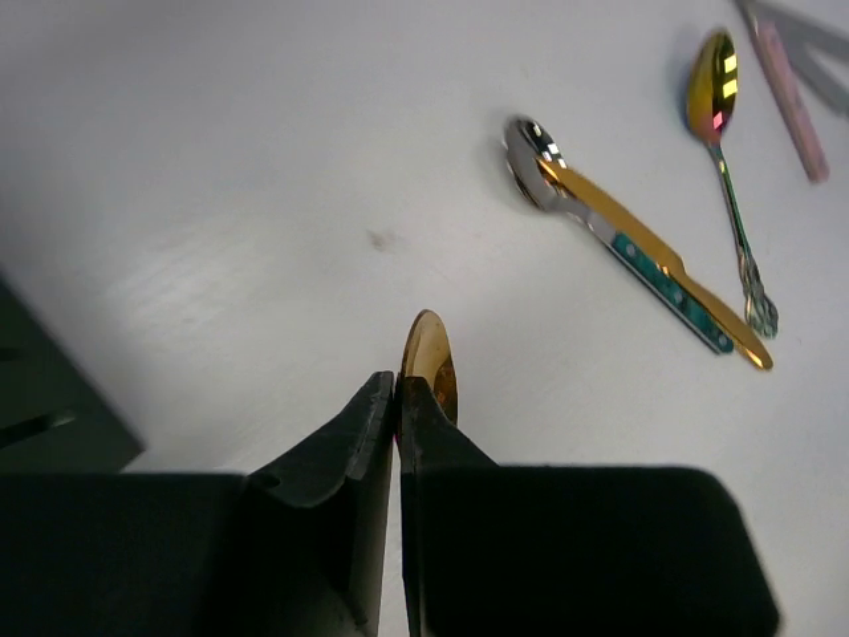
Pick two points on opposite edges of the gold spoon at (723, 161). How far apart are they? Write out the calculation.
Real size ~ 18.5 cm
Opposite edges: (704, 42), (750, 325)
Size in the image = sqrt((750 - 704)**2 + (325 - 42)**2) = 287 px
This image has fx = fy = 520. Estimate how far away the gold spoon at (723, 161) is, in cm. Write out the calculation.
Distance from the camera = focal length * real size / size in the image = 520 * 18.5 / 287 = 33.5 cm
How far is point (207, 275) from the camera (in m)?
0.271
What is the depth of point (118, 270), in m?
0.261
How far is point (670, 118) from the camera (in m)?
0.340
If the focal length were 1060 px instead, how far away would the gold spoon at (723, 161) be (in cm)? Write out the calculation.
Distance from the camera = focal length * real size / size in the image = 1060 * 18.5 / 287 = 68.3 cm
